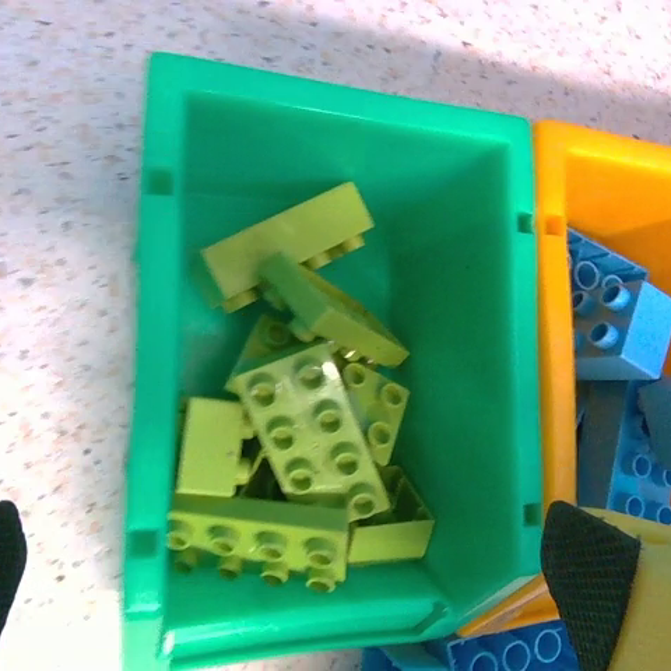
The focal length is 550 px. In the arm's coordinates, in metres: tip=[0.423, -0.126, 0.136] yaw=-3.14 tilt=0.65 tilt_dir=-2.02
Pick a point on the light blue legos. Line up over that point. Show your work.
Light blue legos: at (624, 329)
Going straight down, the gripper lands at: (197, 466)
Error right in the picture ≈ 0.146 m
Error up in the picture ≈ 0.047 m
Picture right, in the arm's axes = (cos(yaw), sin(yaw)) = (cos(-3.14), sin(-3.14)) = (-1.000, -0.002)
Picture up, in the arm's axes = (-sin(yaw), cos(yaw)) = (0.002, -1.000)
Move = error right * picture right + error up * picture up = 0.146 * (-1.000, -0.002) + 0.047 * (0.002, -1.000) = (-0.146, -0.047) m
Goal = tip + move = (0.423, -0.126) + (-0.146, -0.047) = (0.277, -0.173) m
Distance to move = sqrt((-0.146)^2 + (-0.047)^2) = 0.153 m
Lined up to begin with (within 0.02 m)? 0.153 >= 0.02, so no
